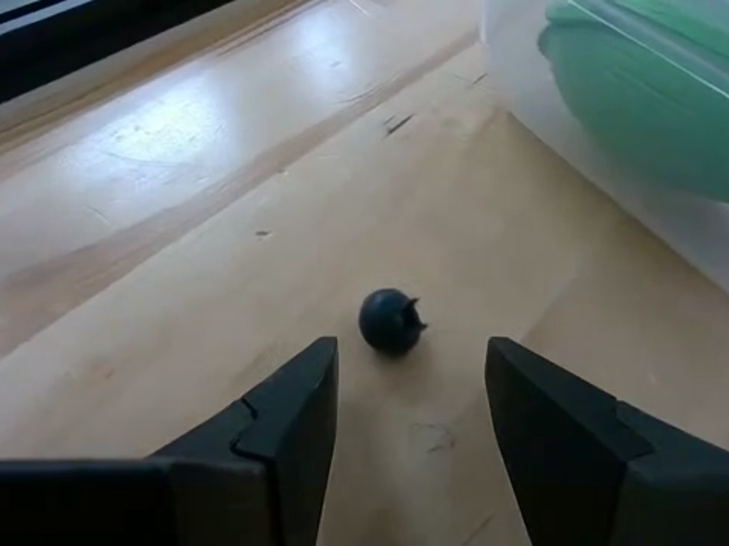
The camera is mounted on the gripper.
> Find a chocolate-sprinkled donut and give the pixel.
no chocolate-sprinkled donut in this image
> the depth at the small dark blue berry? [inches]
4.7
